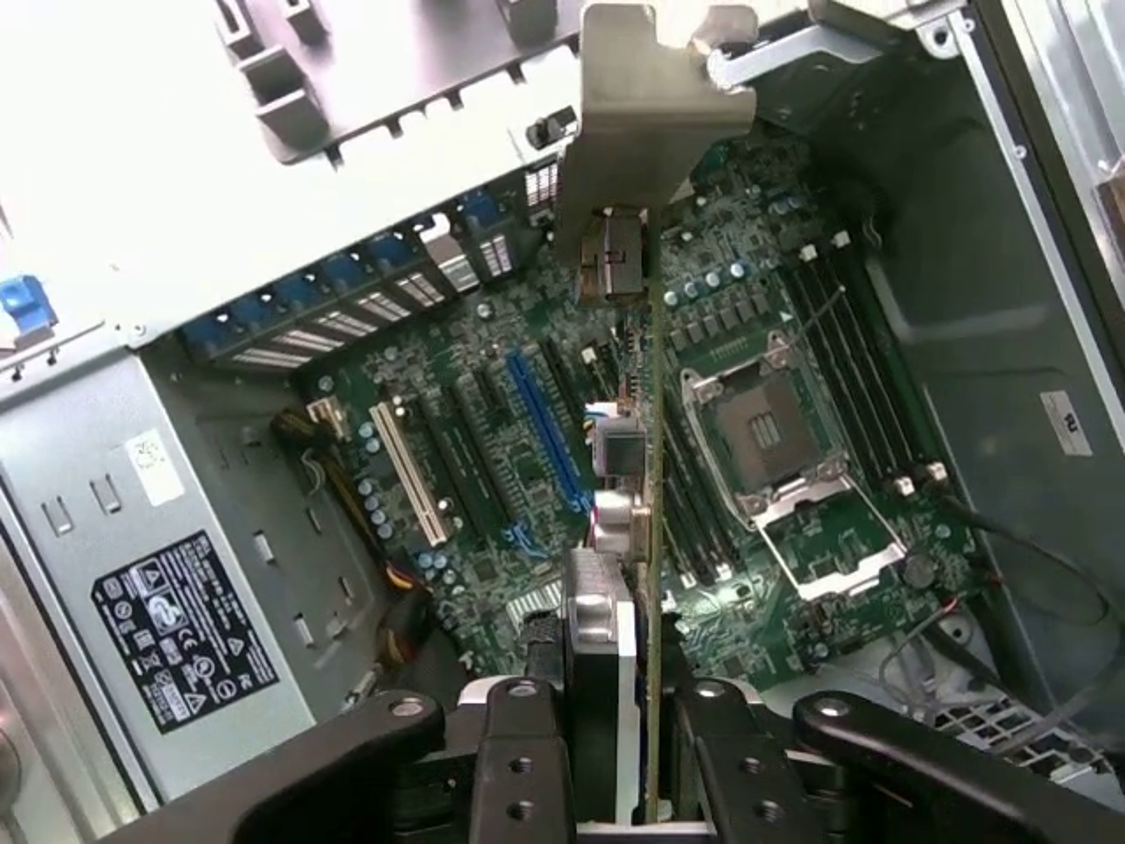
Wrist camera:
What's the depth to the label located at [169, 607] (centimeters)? 25.8 centimeters
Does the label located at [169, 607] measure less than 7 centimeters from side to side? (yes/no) yes
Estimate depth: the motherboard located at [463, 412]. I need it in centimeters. 39.4 centimeters
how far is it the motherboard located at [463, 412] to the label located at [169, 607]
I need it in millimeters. 181 millimeters
